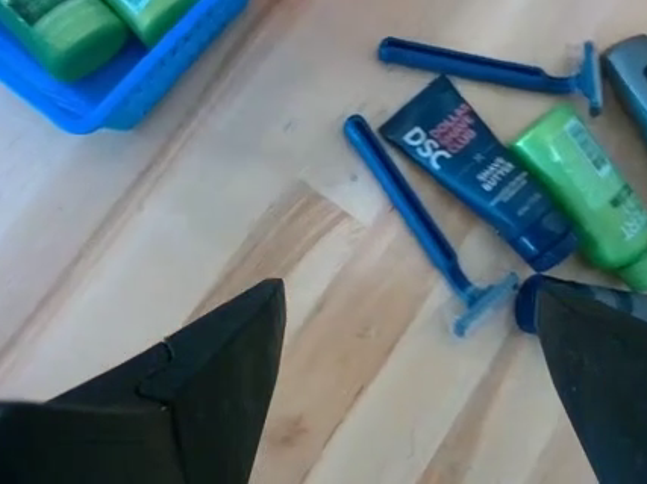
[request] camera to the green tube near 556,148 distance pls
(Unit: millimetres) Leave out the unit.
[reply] 229
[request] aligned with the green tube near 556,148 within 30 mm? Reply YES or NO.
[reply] NO
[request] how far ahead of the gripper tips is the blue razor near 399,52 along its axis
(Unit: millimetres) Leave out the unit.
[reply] 158
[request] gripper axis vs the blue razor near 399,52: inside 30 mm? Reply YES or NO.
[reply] NO
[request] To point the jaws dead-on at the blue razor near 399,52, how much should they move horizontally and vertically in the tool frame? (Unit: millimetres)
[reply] 5 right, then 49 up
